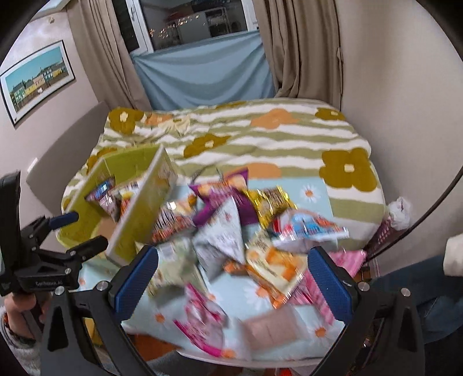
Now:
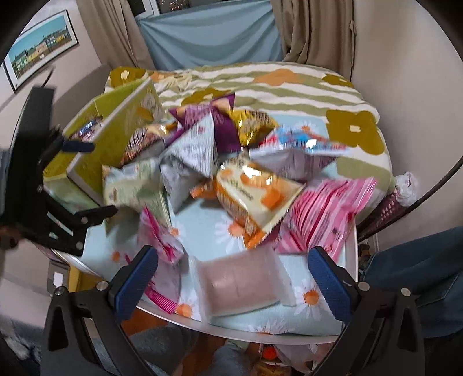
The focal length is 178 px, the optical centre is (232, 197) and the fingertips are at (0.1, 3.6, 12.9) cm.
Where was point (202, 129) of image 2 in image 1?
[229, 216]
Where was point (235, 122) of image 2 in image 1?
[252, 201]
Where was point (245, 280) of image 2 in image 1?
[275, 329]
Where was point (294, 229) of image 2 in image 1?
[306, 291]
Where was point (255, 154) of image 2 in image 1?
[276, 243]
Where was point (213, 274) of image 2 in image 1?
[252, 329]
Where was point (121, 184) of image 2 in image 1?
[164, 267]
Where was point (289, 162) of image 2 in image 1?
[301, 245]
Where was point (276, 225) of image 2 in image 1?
[294, 291]
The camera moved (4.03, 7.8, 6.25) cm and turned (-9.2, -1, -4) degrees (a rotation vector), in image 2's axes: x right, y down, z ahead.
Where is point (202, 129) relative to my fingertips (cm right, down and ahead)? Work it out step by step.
Match in image 1: (229, 216)
Lens distortion: too large to triangulate
Depth by eye ~ 23.6 cm
Right of the camera ~ -4.2 cm
Down from the camera ~ -9.6 cm
From the fingertips = (right, down, depth) - fingertips = (-4.2, -9.6, 23.6) - (0.1, 3.6, 12.9) = (-4.3, -13.2, 10.7) cm
Between the fingers? no
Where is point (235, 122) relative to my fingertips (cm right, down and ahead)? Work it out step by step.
Match in image 1: (252, 201)
Lens distortion: too large to triangulate
Depth by eye ~ 25.4 cm
Right of the camera ~ 0.5 cm
Down from the camera ~ -11.4 cm
From the fingertips = (right, down, depth) - fingertips = (0.5, -11.4, 25.4) - (0.1, 3.6, 12.9) = (0.4, -15.0, 12.5) cm
Between the fingers? no
